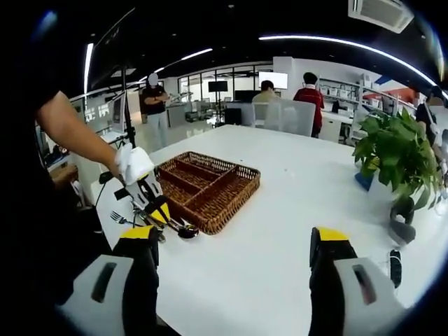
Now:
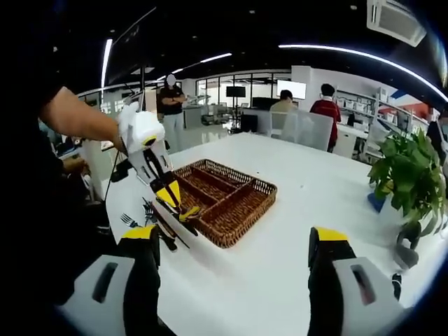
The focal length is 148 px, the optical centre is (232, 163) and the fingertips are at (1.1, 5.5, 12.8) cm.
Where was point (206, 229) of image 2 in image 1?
[191, 216]
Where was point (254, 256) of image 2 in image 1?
[241, 239]
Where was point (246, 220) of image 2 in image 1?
[229, 205]
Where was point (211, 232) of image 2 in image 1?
[196, 218]
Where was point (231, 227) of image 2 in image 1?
[216, 213]
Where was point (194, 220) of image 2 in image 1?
[179, 208]
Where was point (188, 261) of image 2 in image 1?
[176, 248]
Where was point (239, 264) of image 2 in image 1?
[226, 248]
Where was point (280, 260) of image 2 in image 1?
[268, 242]
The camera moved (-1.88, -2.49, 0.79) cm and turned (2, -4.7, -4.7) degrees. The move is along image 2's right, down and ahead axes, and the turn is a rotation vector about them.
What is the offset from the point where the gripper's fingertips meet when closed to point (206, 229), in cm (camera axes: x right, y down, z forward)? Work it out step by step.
In image 1: (191, 216)
Lens distortion: too large to triangulate
Estimated depth ≈ 32.0 cm
Right of the camera ≈ -6.2 cm
Down from the camera ≈ 15.4 cm
Offset = (right, down, depth) - fingertips = (-6.2, 15.4, 32.0) - (1.1, 5.5, 12.8) = (-7.3, 9.9, 19.2) cm
Between the fingers? no
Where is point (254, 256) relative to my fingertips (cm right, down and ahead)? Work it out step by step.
In image 1: (241, 239)
Lens distortion: too large to triangulate
Estimated depth ≈ 28.5 cm
Right of the camera ≈ 5.0 cm
Down from the camera ≈ 21.1 cm
Offset = (right, down, depth) - fingertips = (5.0, 21.1, 28.5) - (1.1, 5.5, 12.8) = (3.9, 15.6, 15.7) cm
Between the fingers? no
